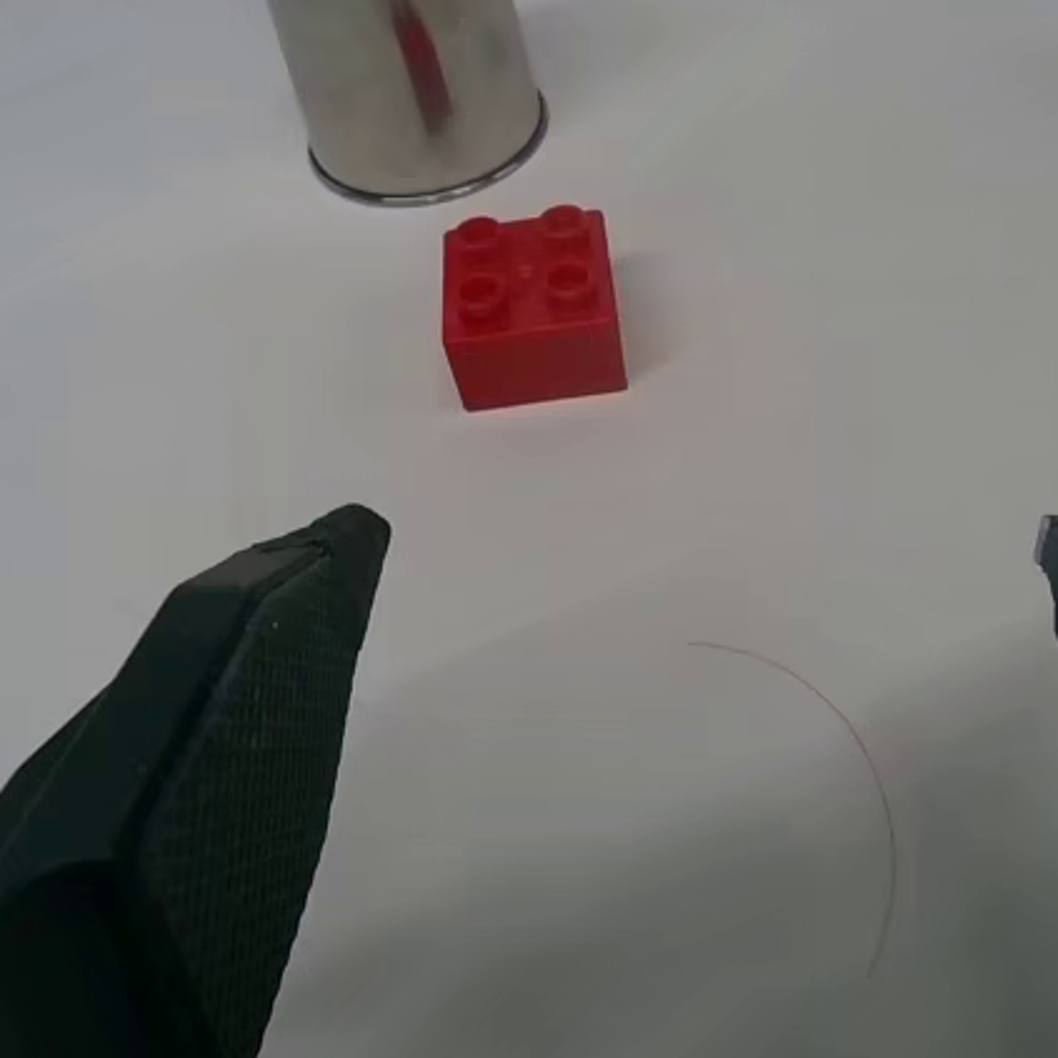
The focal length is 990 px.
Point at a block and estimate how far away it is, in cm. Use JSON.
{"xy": [531, 306], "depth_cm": 17.4}
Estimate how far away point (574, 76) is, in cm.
25.3
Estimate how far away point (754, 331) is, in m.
0.191
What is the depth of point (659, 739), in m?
0.140
